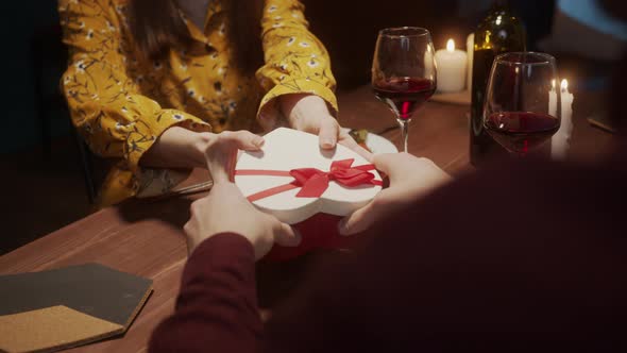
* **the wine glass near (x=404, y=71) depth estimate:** 1.46 m
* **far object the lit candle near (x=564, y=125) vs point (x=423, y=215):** The lit candle near (x=564, y=125)
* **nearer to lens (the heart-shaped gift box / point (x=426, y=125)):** The heart-shaped gift box
